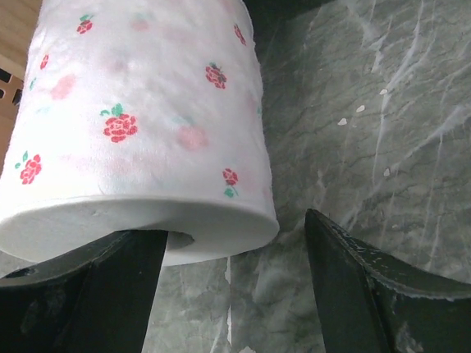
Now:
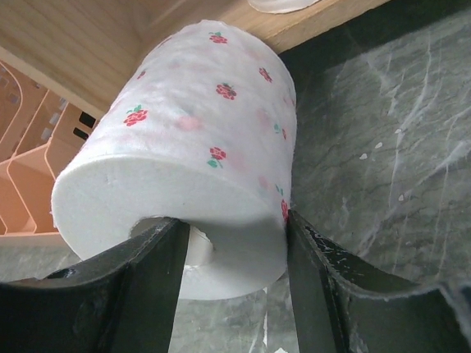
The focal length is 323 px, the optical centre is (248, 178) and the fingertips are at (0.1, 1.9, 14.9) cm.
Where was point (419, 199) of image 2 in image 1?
[408, 175]
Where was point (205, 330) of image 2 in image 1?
[159, 325]
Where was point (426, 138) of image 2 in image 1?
[416, 101]
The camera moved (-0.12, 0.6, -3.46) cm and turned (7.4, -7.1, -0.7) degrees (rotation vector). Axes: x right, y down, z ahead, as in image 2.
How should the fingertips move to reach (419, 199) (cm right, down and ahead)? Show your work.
Match in image 1: (408, 175)
Lens distortion: small
With the camera's turn undone = (408, 175) rotated by (-7.4, 7.1, 0.7) degrees = (463, 221)
Parallax in x = 463 − 419 = 44 px
Pixels from centre = 463 − 248 = 215 px
Depth = (focal length × move right − pixels from centre × move ahead) ÷ parallax = (323 × (-0.12) − 215 × (-3.46)) ÷ 44 = (-38.76 − (-743.9)) ÷ 44 = 705.14 ÷ 44 = 16.0 cm
Right of the camera = (x − centre x) × depth ÷ focal length = (419 − 248) × 16.0 ÷ 323 = 8.5 cm
Down from the camera = (y − centre y) × depth ÷ focal length = (199 − 178) × 16.0 ÷ 323 = 1.0 cm
Offset = (right, down, depth) − fingertips = (8.5, 1.0, 16.0) − (0.1, 1.9, 14.9) = (8.4, -0.9, 1.1) cm
Would the fingertips close on that exact spot? no
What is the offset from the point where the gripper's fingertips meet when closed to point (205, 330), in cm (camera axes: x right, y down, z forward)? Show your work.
Match in image 1: (159, 325)
Lens distortion: small
With the camera's turn undone = (159, 325) rotated by (-7.4, 7.1, 0.7) degrees = (194, 373)
Parallax in y = 373 − 330 = 43 px
Pixels from centre = 373 − 178 = 195 px
Depth = (focal length × move down − pixels from centre × move ahead) ÷ parallax = (323 × 0.6 − 195 × (-3.46)) ÷ 43 = (193.8 − (-674.7)) ÷ 43 = 868.5 ÷ 43 = 20.2 cm
Right of the camera = (x − centre x) × depth ÷ focal length = (205 − 248) × 20.2 ÷ 323 = -2.7 cm
Down from the camera = (y − centre y) × depth ÷ focal length = (330 − 178) × 20.2 ÷ 323 = 9.5 cm
Offset = (right, down, depth) − fingertips = (-2.7, 9.5, 20.2) − (0.1, 1.9, 14.9) = (-2.8, 7.6, 5.3) cm
Would the fingertips close on that exact spot? no
